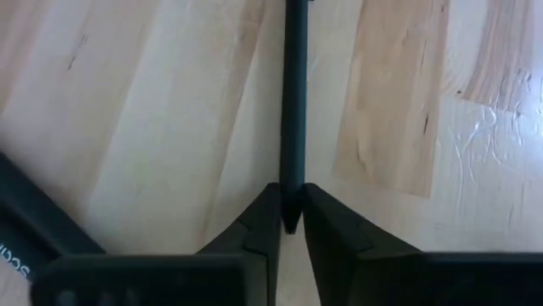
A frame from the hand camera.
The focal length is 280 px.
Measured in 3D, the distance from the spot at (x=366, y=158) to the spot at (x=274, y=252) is 63 mm.
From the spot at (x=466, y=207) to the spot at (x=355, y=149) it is 54 mm.
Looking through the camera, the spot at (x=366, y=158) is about 116 mm away.
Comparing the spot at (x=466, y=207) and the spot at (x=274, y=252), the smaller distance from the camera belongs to the spot at (x=274, y=252).
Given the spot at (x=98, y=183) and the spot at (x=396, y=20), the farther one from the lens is the spot at (x=396, y=20).
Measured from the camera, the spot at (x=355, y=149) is 117 mm away.
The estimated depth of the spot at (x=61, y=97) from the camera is 109 mm.
